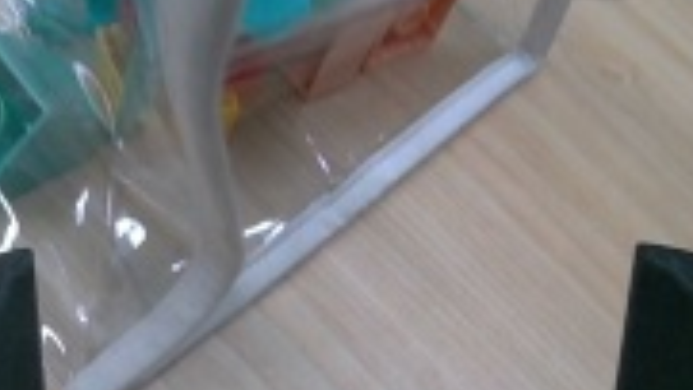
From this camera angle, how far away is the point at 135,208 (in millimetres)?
224

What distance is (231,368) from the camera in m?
0.210

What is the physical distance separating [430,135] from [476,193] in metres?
0.023

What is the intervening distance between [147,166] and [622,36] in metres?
0.196

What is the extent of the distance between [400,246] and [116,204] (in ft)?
0.272

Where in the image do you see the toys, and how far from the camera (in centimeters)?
[24,105], 20.2 centimeters

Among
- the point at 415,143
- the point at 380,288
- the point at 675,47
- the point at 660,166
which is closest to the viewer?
the point at 380,288

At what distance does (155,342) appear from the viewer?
0.600 feet

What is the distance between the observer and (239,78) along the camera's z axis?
228mm

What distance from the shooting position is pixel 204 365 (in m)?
0.209

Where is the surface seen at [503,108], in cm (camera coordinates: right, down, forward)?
(5.2, -2.9, 29.2)

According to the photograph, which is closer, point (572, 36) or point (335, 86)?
point (335, 86)

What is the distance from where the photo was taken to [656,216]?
0.290 metres

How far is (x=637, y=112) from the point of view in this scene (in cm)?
31.3

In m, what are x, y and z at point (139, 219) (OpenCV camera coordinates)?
(-0.057, 0.007, 0.223)

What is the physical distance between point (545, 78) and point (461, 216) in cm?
7.4

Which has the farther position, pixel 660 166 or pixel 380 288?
pixel 660 166

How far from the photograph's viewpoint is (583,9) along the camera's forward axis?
33.4cm
